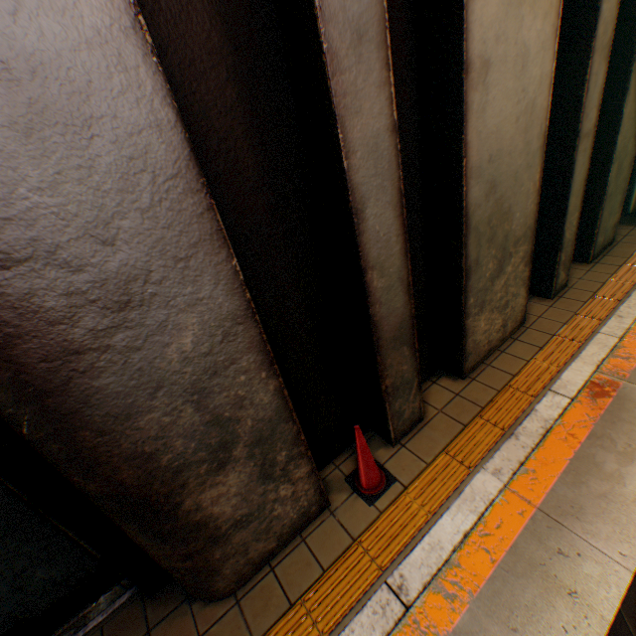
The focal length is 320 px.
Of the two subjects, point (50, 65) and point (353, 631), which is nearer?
point (50, 65)

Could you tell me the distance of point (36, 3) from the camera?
1136 millimetres

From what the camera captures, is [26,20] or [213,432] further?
[213,432]

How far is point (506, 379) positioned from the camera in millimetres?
3980

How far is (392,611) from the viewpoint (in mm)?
2400

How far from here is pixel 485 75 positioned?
264 cm

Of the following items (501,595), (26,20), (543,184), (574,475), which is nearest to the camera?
(26,20)

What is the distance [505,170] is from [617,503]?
3.16 meters

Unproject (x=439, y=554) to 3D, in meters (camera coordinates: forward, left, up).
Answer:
(2.63, -1.01, -1.95)

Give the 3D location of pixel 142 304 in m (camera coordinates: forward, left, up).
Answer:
(1.63, 0.90, 0.07)

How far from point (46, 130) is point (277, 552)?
11.1 ft

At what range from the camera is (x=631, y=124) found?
192 inches

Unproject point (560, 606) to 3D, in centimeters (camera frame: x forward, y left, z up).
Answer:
(223, -170, -202)

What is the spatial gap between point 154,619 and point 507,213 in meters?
5.17

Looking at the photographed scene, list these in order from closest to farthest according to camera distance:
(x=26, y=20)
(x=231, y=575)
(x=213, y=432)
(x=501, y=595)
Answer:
1. (x=26, y=20)
2. (x=213, y=432)
3. (x=501, y=595)
4. (x=231, y=575)

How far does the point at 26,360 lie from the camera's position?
4.68 ft

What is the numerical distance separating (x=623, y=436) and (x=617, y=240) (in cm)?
493

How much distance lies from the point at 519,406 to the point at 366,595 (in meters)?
2.48

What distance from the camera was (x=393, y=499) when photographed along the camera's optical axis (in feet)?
10.1

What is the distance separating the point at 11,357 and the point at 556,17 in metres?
4.90

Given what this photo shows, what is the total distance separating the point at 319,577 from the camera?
8.81ft

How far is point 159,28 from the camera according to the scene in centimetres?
163
